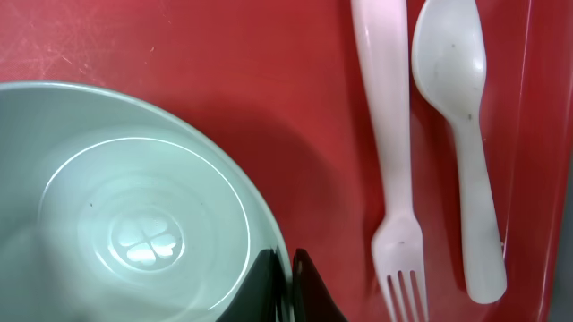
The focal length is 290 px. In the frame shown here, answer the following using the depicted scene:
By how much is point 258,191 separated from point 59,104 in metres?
0.078

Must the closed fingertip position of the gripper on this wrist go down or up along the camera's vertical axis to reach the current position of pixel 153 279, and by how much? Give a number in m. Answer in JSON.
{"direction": "down", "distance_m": 0.019}

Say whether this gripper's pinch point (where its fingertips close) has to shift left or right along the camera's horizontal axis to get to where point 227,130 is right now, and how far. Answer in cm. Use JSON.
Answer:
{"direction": "left", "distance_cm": 2.4}

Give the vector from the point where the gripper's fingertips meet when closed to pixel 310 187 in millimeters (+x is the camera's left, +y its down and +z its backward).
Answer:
(-12, -22, -38)

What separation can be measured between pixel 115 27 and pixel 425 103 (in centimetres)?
13.4

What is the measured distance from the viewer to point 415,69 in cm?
12.4

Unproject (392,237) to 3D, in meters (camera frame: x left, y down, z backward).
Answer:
(-0.051, 0.036, -0.140)

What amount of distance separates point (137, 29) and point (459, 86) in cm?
13.6

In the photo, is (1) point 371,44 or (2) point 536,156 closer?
(1) point 371,44

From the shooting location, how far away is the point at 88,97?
100 mm

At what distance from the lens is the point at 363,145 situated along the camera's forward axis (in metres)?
0.134

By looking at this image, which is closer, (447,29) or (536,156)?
(447,29)

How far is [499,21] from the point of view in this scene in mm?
134

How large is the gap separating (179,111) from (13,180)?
0.215 ft

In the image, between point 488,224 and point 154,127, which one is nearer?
point 154,127

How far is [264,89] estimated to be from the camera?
12.2 cm

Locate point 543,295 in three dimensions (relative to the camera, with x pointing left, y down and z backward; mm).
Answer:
(-136, 71, -153)

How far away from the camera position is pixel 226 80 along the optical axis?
11.9 centimetres

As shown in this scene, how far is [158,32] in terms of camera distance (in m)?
0.111

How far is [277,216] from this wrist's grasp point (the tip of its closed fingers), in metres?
0.039

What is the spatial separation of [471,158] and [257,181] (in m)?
0.099

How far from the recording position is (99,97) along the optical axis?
101mm

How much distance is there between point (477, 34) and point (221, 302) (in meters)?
0.162

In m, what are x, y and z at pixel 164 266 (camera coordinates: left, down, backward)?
(0.054, 0.046, -0.128)

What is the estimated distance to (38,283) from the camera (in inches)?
4.66
